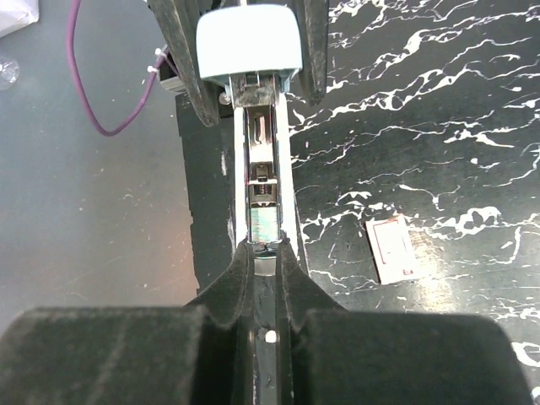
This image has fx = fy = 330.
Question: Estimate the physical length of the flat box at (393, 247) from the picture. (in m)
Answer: 0.064 m

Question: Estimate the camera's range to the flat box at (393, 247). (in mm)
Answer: 341 mm

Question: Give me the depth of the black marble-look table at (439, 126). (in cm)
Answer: 36.3 cm

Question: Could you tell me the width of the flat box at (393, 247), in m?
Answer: 0.040 m

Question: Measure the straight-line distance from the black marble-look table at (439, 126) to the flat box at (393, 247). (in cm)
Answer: 14.5 cm

